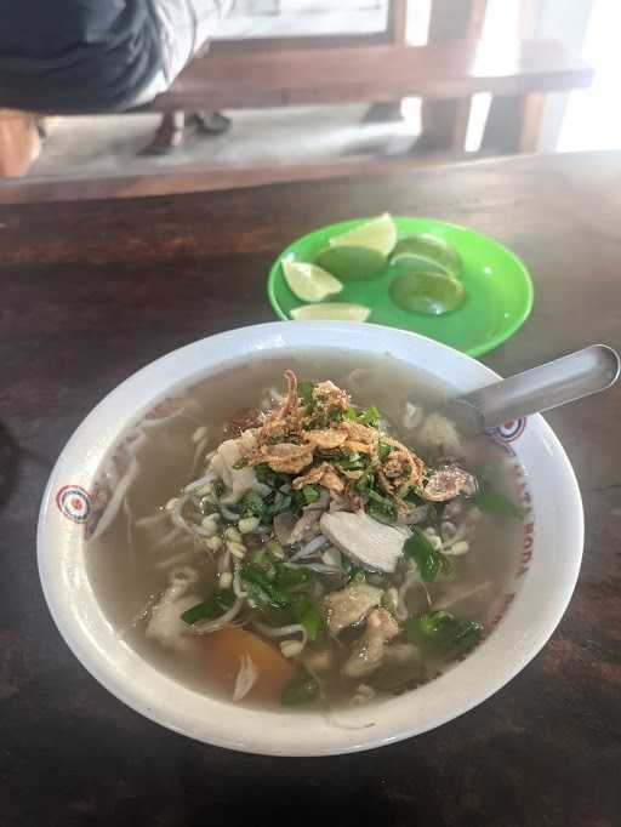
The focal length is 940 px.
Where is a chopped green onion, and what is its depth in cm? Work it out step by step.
Pixel: (443, 633)
Edge pixels: (405, 627), (479, 638)
Apparent size = sqrt((479 - 405)^2 + (638 - 627)^2) = 75 px
Physical size ≈ 2.4 cm
Distance = focal length * physical size / apparent size = 940 * 2.4 / 75 = 30.1 cm
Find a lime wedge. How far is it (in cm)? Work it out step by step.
Pixel: (331, 312)
Edge pixels: (291, 312), (370, 312)
Apparent size = 370 - 291 = 79 px
Physical size ≈ 3.7 cm
Distance = focal length * physical size / apparent size = 940 * 3.7 / 79 = 44.0 cm
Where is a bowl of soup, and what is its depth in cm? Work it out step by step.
Pixel: (305, 540)
Edge pixels: (38, 545), (581, 535)
Apparent size = sqrt((581 - 38)^2 + (545 - 535)^2) = 543 px
Physical size ≈ 18.8 cm
Distance = focal length * physical size / apparent size = 940 * 18.8 / 543 = 32.5 cm
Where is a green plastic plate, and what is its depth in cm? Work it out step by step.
Pixel: (451, 329)
Edge pixels: (272, 266), (531, 300)
Apparent size = sqrt((531 - 272)^2 + (300 - 266)^2) = 261 px
Physical size ≈ 12.6 cm
Distance = focal length * physical size / apparent size = 940 * 12.6 / 261 = 45.4 cm
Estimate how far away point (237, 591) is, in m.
0.33
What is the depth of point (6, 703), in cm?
30.8
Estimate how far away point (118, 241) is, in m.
0.49
